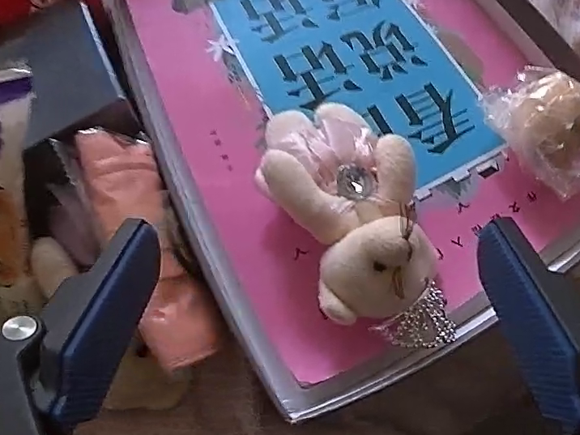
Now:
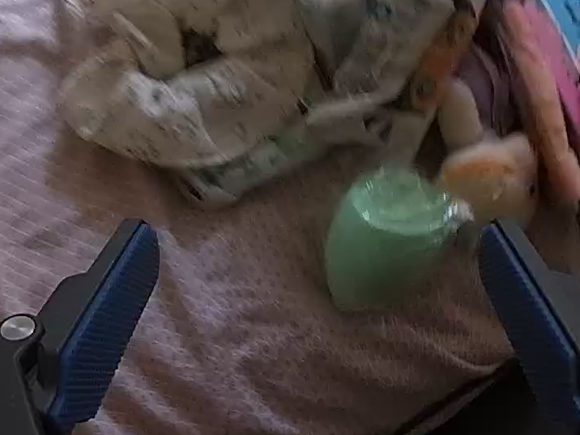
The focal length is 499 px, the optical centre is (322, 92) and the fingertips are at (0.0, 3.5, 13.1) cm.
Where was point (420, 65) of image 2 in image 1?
out of view
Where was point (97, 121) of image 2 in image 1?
out of view
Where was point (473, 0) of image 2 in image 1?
out of view
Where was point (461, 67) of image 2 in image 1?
[44, 226]
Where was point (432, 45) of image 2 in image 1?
out of view
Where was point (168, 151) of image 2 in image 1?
out of view
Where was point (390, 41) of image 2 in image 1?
out of view
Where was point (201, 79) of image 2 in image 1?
out of view
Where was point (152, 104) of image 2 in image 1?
out of view
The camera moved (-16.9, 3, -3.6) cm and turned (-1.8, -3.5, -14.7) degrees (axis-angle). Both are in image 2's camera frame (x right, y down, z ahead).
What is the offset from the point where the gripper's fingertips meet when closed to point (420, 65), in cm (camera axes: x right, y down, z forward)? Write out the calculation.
Match in image 1: out of view, so can't triangulate
Depth by eye ≈ 18.9 cm
Right of the camera = (x - centre x) * depth / focal length = (420 - 322) * 18.9 / 499 = 3.7 cm
Down from the camera = (y - centre y) * depth / focal length = (65 - 92) * 18.9 / 499 = -1.0 cm
From the fingertips = (right, down, depth) - fingertips = (3.7, -1.0, 18.9) - (0.0, 3.5, 13.1) = (3.7, -4.5, 5.8) cm
Between the fingers? no
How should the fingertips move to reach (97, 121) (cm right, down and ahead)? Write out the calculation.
Match in image 1: out of view, so can't triangulate
Depth by eye ≈ 17.9 cm
Right of the camera ≈ -8.7 cm
Down from the camera ≈ 1.2 cm
From the fingertips = (right, down, depth) - fingertips = (-8.7, 1.2, 17.9) - (0.0, 3.5, 13.1) = (-8.7, -2.3, 4.8) cm
Between the fingers? no
